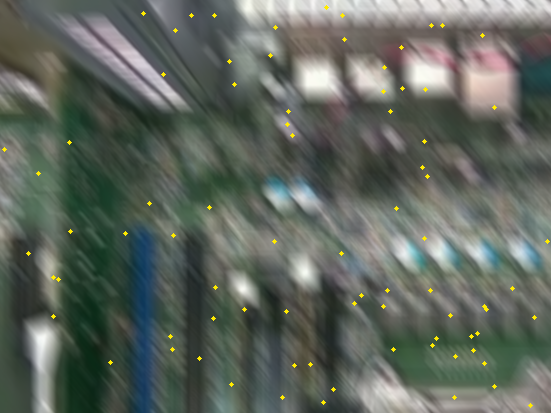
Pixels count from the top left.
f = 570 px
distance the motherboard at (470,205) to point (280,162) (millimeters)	71
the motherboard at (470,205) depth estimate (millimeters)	203
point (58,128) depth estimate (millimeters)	139
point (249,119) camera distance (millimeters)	207
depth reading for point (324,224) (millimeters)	205
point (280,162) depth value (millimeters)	206
